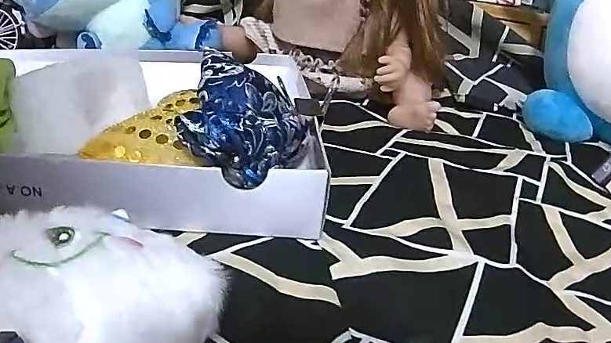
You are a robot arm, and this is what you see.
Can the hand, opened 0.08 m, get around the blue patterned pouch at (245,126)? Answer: Yes.
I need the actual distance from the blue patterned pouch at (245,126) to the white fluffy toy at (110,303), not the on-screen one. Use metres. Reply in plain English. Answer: The distance separating the blue patterned pouch at (245,126) and the white fluffy toy at (110,303) is roughly 0.126 m.
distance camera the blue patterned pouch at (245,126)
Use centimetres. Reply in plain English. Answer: The camera is separated from the blue patterned pouch at (245,126) by 26.6 cm.
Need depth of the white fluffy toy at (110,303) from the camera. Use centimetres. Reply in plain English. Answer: The white fluffy toy at (110,303) appears at a camera distance of 16.7 cm.
